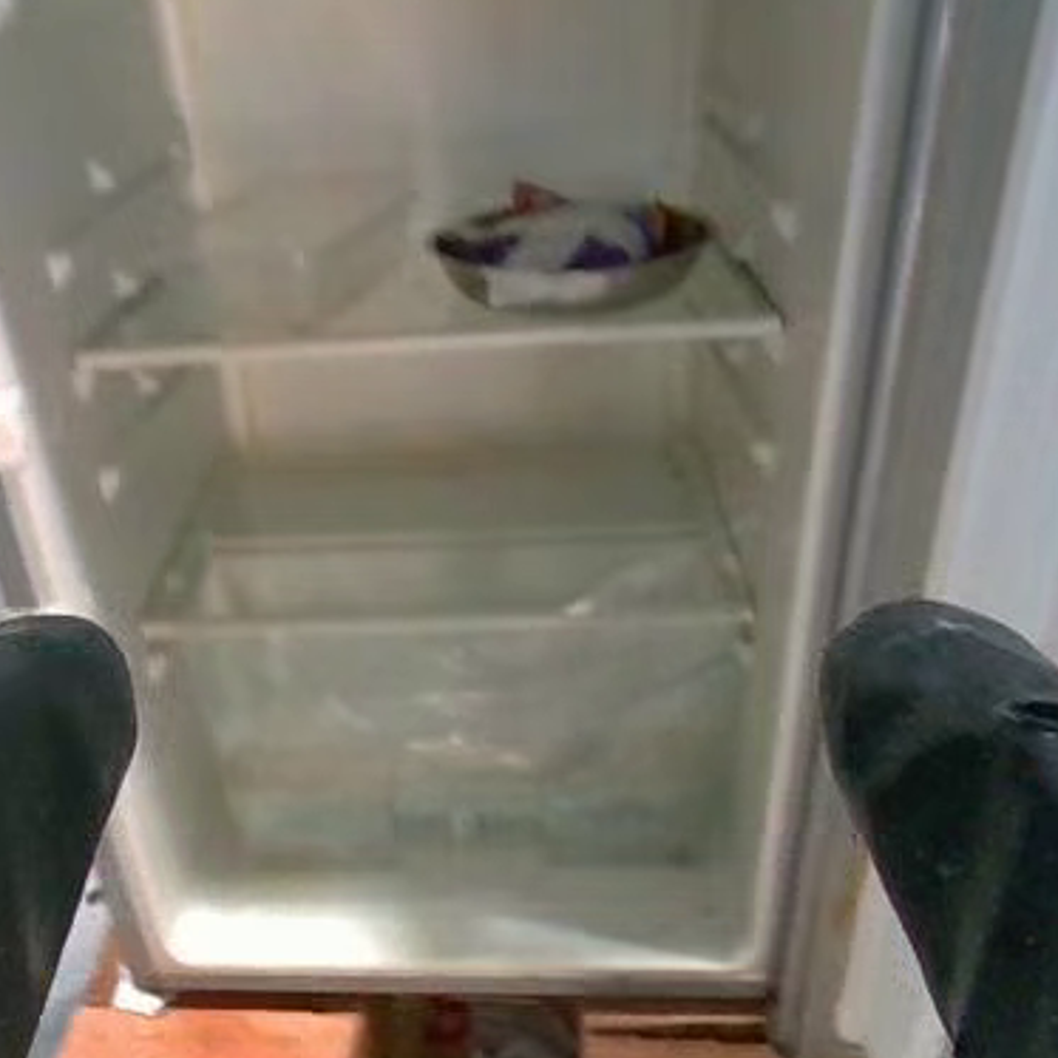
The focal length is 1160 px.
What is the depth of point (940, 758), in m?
0.082
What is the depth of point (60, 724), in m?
0.086
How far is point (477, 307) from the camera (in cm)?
62.8
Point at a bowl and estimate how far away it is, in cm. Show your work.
Position in the image: (571, 245)
Edge pixels: (429, 246), (704, 246)
Span in the image = 704 - 429 = 275 px
True span ≈ 15.3 cm
Distance = focal length · true span / span in the image = 1160 · 15.3 / 275 = 64.5 cm
